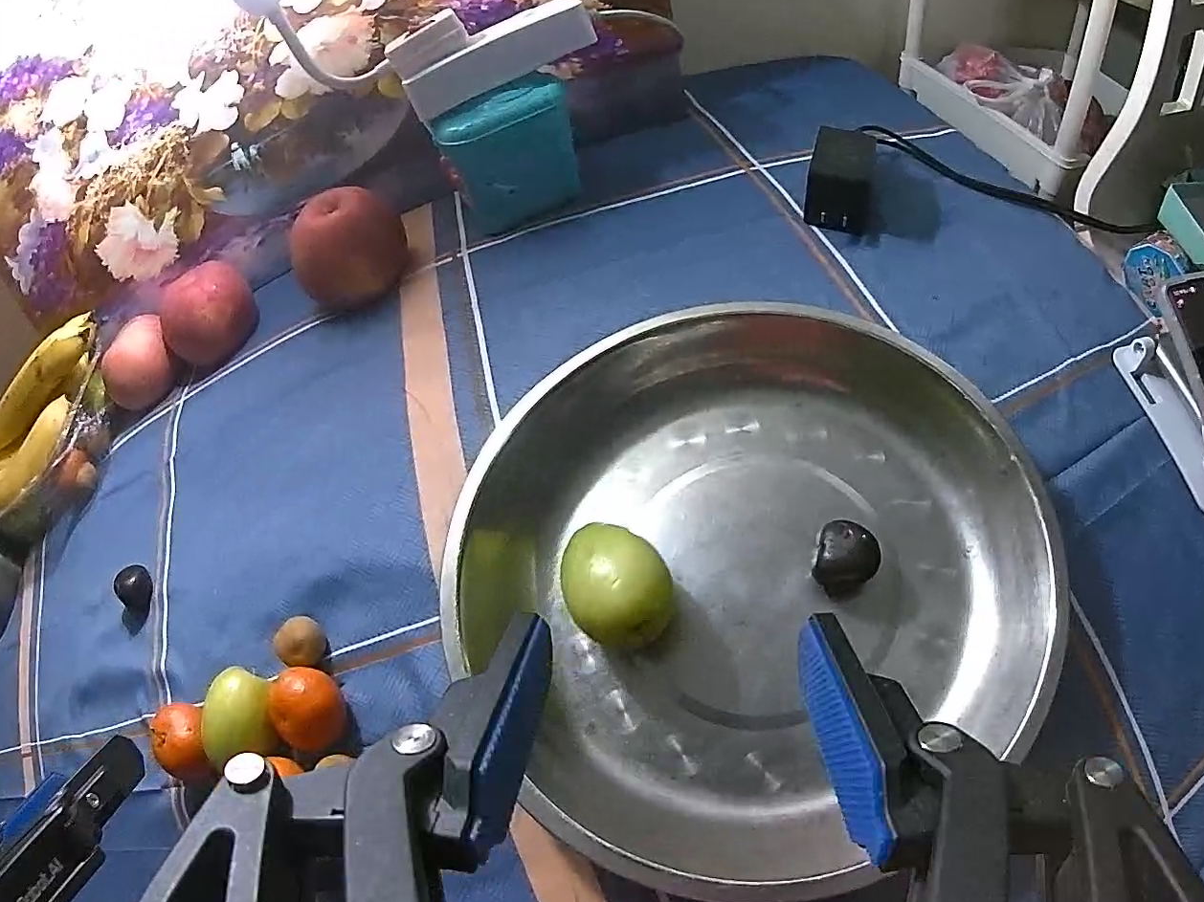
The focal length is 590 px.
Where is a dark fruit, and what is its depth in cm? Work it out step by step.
Position in the image: (845, 563)
Edge pixels: (815, 580), (870, 532)
Size in pixels = √((870 - 815)² + (580 - 532)²) = 73 px
Actual size ≈ 2.8 cm
Depth = focal length × actual size / size in pixels = 590 × 2.8 / 73 = 22.6 cm
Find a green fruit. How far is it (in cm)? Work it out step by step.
Position in the image: (616, 585)
Edge pixels: (617, 526), (617, 647)
Size in pixels = 647 - 526 = 121 px
Actual size ≈ 4.4 cm
Depth = focal length × actual size / size in pixels = 590 × 4.4 / 121 = 21.5 cm
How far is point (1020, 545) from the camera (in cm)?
20.0
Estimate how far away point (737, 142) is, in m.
0.373
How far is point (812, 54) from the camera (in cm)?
44.9
